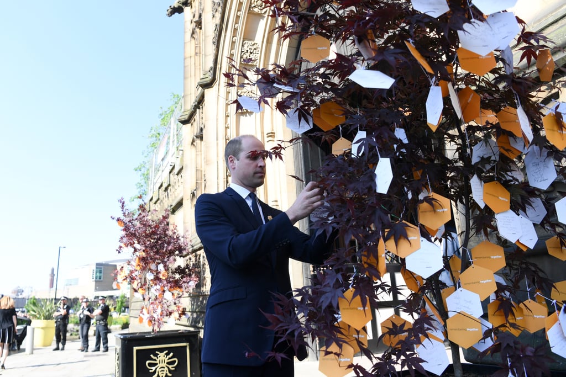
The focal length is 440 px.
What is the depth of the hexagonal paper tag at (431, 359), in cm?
151.4
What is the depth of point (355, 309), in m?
1.449
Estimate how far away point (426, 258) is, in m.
1.449
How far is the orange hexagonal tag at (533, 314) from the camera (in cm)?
181.0
